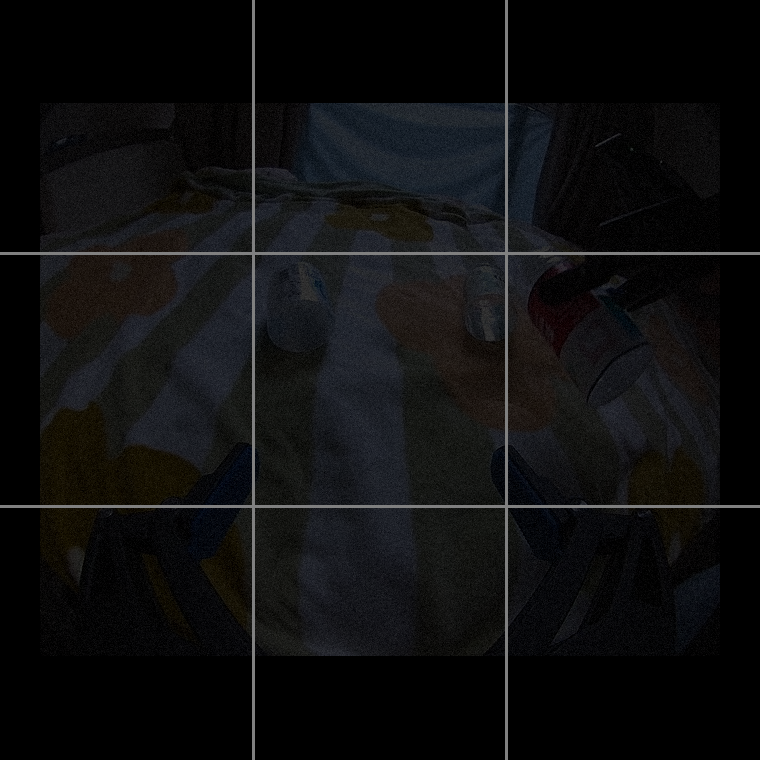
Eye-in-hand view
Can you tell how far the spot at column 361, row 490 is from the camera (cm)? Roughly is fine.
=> 16 centimeters.
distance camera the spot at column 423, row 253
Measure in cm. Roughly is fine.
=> 45 centimeters.
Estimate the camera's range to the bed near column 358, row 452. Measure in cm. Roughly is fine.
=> 17 centimeters.
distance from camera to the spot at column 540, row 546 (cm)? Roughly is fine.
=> 7 centimeters.
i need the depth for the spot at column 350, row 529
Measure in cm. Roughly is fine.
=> 14 centimeters.
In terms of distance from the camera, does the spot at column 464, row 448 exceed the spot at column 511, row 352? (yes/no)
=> No.
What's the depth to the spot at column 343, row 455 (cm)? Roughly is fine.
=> 17 centimeters.
